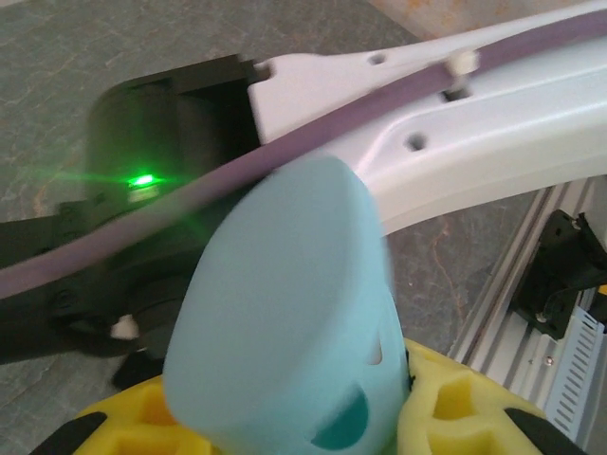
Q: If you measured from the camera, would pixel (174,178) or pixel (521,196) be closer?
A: Pixel (174,178)
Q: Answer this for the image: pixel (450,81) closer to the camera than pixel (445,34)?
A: Yes
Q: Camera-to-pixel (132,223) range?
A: Approx. 9.9 centimeters
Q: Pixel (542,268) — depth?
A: Approx. 48.5 centimeters
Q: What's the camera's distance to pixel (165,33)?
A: Approx. 53.2 centimeters
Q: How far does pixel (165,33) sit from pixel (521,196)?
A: Approx. 57.4 centimeters
